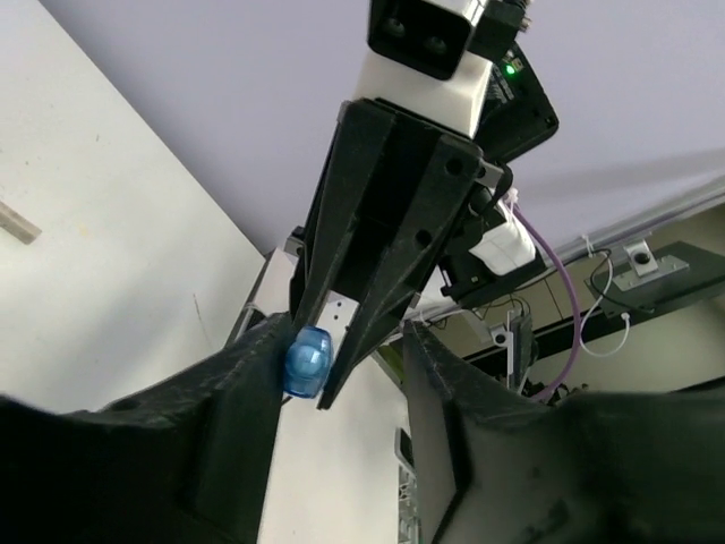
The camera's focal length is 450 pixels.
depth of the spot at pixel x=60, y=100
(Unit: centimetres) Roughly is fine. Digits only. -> 61
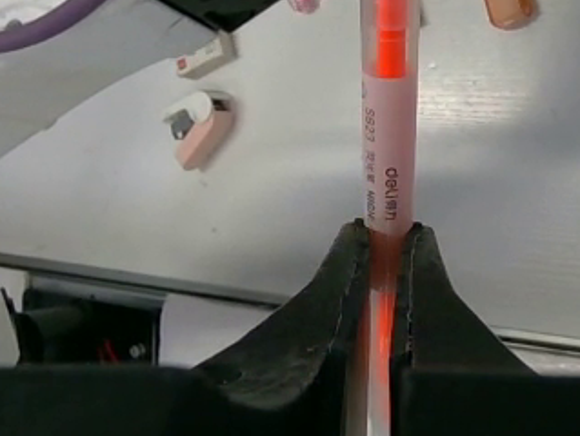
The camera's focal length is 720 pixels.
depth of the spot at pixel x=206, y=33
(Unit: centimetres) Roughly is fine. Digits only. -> 26
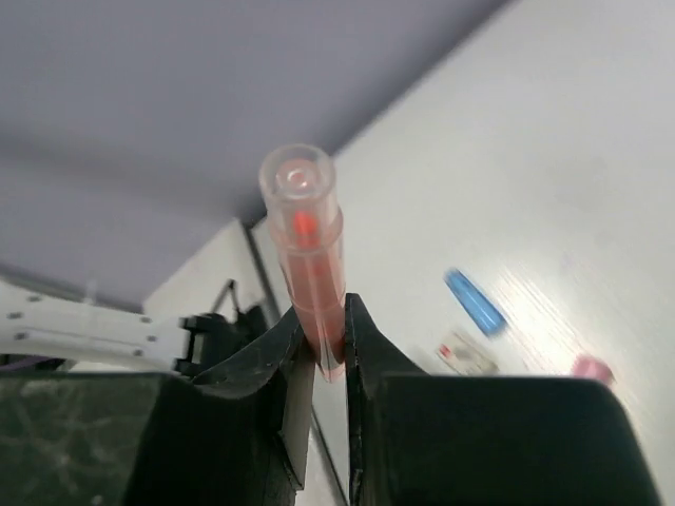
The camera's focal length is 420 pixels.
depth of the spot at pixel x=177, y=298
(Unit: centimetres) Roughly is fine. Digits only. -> 77
